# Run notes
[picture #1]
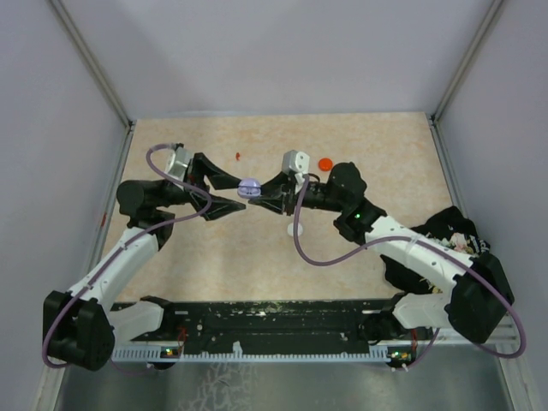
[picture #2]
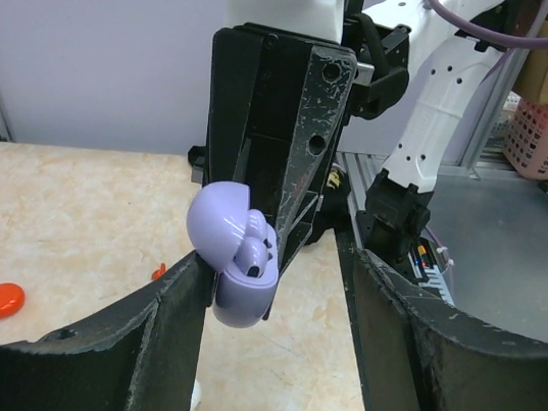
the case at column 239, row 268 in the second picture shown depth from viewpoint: 13.3 cm.
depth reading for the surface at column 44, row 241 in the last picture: 60.8 cm.
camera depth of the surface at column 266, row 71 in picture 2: 19.0 cm.
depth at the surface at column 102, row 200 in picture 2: 69.8 cm.
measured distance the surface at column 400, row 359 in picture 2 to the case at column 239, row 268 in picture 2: 6.1 cm.
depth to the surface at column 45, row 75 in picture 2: 78.8 cm.
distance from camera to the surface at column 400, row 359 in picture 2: 8.9 cm.
